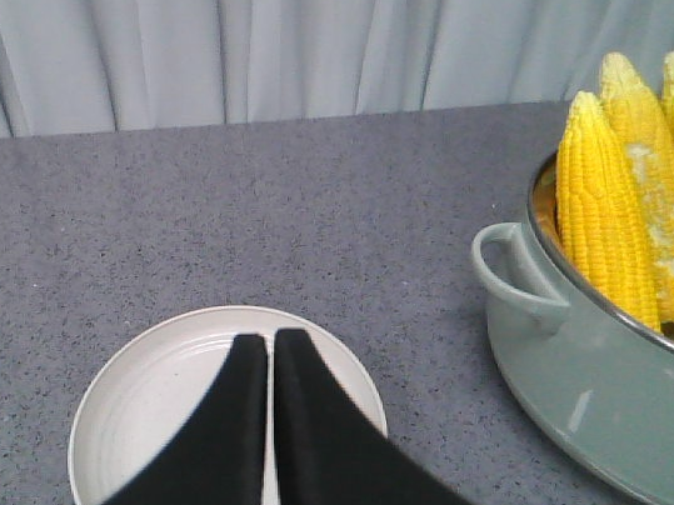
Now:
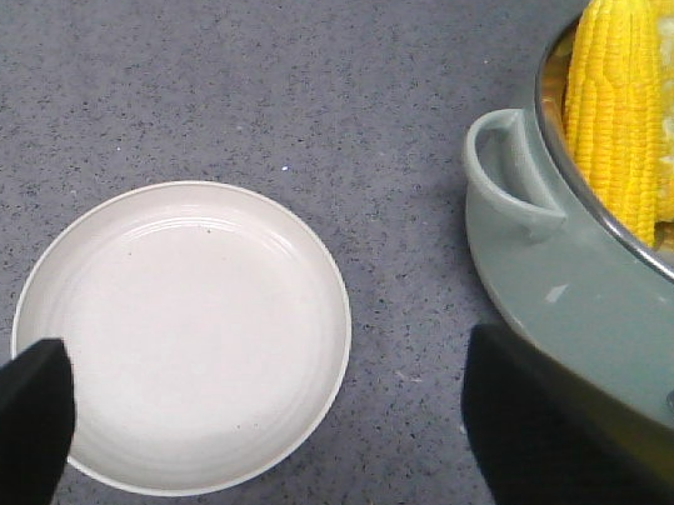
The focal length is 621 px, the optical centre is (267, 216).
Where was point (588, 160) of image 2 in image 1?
[585, 262]
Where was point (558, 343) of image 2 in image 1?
[587, 435]
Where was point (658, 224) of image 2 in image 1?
[666, 323]
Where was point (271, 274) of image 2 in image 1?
hidden
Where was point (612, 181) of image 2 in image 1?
[609, 279]
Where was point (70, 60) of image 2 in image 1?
[127, 217]
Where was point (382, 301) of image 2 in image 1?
[416, 414]
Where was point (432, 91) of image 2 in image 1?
[446, 231]
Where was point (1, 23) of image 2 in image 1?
[71, 191]
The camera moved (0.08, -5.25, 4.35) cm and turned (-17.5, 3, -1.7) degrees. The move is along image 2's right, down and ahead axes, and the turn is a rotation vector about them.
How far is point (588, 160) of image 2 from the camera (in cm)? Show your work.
In image 1: (585, 262)
Lens distortion: small
With the camera's turn undone = (585, 262) rotated by (17.5, -3, 1.7) degrees = (553, 80)
Shift in y = 80 − 160 = -80 px
Pixels from centre = 80 − 216 = -136 px
Depth = (focal length × move down − pixels from centre × move ahead) / shift = (621 × (-5.25) − (-136) × 4.35) / (-80) = (-3260.25 − (-591.6)) / (-80) = -2668.65 / (-80) = 33.4 cm
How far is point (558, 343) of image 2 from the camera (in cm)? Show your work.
In image 1: (587, 435)
Lens distortion: small
With the camera's turn undone = (587, 435) rotated by (17.5, -3, 1.7) degrees = (527, 242)
Shift in y = 242 − 343 = -101 px
Pixels from centre = 242 − 216 = 26 px
Depth = (focal length × move down − pixels from centre × move ahead) / shift = (621 × (-5.25) − 26 × 4.35) / (-101) = (-3260.25 − 113.1) / (-101) = -3373.35 / (-101) = 33.4 cm
